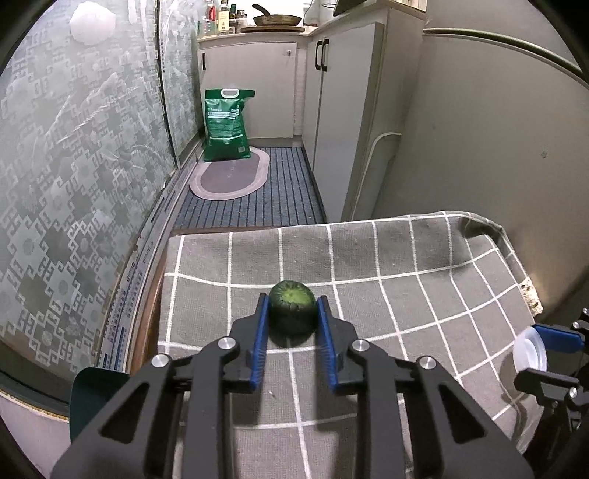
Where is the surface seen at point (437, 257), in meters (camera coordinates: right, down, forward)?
(0.109, 0.010, 0.145)

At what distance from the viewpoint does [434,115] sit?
264mm

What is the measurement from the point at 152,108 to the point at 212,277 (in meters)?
0.785

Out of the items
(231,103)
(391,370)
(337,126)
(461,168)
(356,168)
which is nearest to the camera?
(391,370)

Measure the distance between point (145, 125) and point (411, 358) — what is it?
83.9 cm

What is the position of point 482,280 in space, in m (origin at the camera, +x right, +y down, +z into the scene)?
(0.154, 0.029, 0.134)

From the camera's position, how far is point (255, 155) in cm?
121.4

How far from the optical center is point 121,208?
0.482 m

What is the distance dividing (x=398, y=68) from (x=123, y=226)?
750 mm

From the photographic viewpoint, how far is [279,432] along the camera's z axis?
0.078m

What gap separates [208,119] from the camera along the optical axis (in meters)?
1.013

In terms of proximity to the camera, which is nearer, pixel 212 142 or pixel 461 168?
pixel 461 168

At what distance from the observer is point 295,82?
0.996 m

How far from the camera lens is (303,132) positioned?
118.7 centimetres

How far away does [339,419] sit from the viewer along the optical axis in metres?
0.083

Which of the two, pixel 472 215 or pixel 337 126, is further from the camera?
pixel 337 126

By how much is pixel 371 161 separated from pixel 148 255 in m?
0.687

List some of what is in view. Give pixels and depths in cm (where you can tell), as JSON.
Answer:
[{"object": "grey checked tablecloth", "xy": [405, 287], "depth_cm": 13.8}, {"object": "green bag", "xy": [225, 125], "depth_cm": 104.1}, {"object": "cup", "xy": [528, 350]}, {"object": "oval mat", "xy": [228, 180], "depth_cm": 102.1}]
